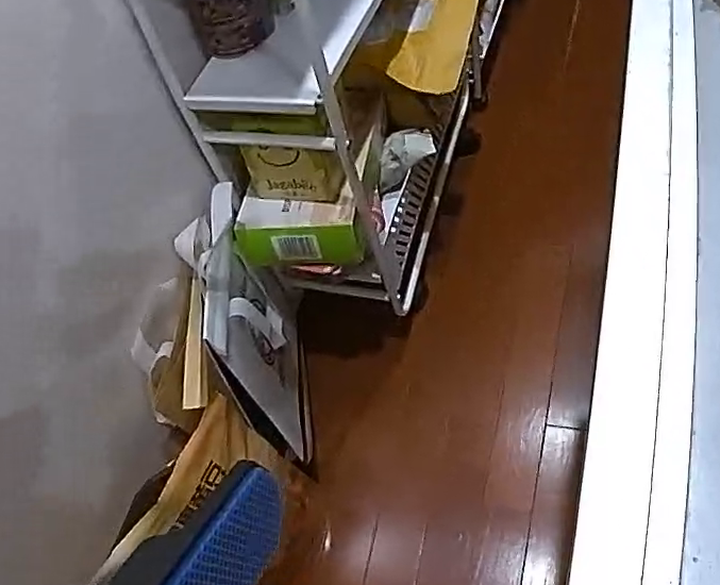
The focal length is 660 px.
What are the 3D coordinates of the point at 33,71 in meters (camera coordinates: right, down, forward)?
(-0.287, -0.177, 0.481)

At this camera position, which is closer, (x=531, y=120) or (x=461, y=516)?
(x=461, y=516)

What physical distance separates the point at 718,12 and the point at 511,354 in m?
0.738

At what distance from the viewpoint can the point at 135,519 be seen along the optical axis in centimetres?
61.9

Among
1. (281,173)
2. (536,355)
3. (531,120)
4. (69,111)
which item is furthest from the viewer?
(531,120)

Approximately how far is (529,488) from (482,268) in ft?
1.211

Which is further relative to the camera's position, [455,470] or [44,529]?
[455,470]

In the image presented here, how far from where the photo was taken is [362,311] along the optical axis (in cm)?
105.5

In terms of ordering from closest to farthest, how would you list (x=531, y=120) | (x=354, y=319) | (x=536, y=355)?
(x=536, y=355) → (x=354, y=319) → (x=531, y=120)

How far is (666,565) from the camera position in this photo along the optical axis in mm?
153

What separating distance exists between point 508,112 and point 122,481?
3.130 feet

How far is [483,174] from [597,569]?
105.5 cm

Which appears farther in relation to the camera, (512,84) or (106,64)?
(512,84)

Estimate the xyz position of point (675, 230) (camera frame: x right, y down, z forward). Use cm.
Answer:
(10.8, -2.2, 20.6)

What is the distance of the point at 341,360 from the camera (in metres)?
1.020

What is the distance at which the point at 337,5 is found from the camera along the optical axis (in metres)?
0.694

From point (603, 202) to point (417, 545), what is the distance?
64.8 cm

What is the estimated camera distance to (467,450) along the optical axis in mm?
903

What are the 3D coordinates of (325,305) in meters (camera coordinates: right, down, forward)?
(-0.056, 0.021, 1.074)

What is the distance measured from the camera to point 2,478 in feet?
1.662

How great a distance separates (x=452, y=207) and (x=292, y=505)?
0.575 metres

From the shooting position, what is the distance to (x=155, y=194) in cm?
67.2

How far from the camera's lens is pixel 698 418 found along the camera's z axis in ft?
0.565
